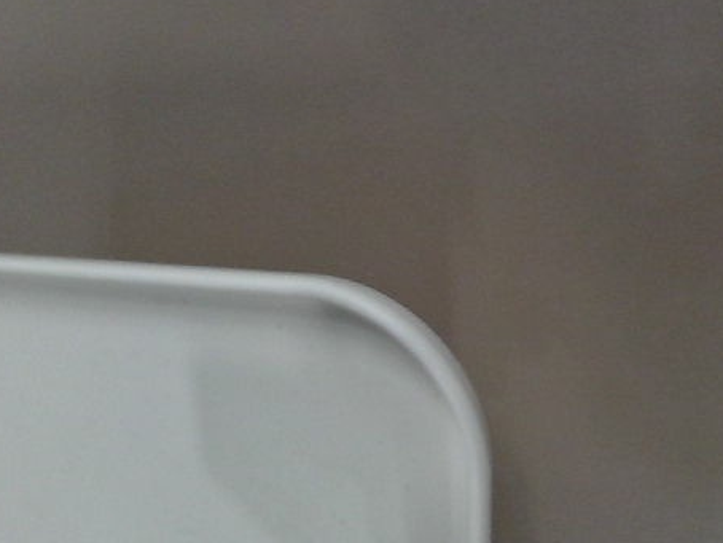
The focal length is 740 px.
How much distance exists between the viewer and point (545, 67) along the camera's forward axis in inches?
8.89

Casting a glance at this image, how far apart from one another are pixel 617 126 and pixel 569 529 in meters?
0.135

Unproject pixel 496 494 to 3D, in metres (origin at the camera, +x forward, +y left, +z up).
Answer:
(0.254, -0.047, -0.079)

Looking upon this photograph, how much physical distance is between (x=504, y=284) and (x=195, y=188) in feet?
0.394

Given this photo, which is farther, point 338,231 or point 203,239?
point 203,239

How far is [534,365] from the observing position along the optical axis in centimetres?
24.3

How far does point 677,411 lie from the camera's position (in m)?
0.227

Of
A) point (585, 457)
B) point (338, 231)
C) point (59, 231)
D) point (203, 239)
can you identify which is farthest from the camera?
point (59, 231)

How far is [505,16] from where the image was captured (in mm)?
227

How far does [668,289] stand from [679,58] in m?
0.069

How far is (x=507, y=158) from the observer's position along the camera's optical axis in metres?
0.235

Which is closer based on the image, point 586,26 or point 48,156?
point 586,26

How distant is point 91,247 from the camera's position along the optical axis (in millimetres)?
301

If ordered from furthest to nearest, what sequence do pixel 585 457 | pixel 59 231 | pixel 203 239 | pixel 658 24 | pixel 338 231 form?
pixel 59 231 > pixel 203 239 > pixel 338 231 > pixel 585 457 > pixel 658 24

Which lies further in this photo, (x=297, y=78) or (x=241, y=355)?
(x=297, y=78)

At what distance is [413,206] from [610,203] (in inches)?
2.54

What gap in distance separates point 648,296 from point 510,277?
44 millimetres

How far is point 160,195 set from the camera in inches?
11.24

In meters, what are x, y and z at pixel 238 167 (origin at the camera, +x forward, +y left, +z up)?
(0.271, 0.044, 0.037)

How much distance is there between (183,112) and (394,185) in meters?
0.084

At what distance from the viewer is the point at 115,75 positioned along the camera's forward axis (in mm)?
282

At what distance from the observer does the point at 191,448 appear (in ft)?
0.731

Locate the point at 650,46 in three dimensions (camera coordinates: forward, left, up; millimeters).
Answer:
(214, -85, 66)
